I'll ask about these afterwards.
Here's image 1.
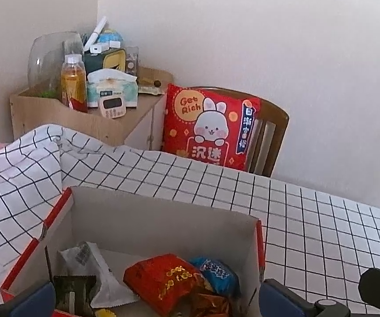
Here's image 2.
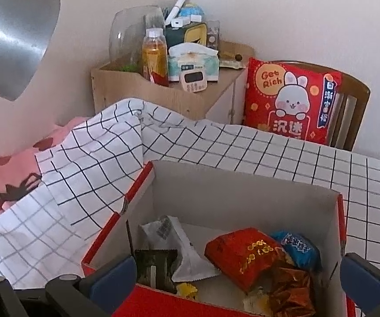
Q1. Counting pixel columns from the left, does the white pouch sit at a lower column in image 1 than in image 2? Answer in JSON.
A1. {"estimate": "yes"}

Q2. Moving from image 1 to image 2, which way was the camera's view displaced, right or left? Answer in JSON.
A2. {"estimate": "left"}

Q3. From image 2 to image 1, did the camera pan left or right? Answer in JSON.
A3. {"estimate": "right"}

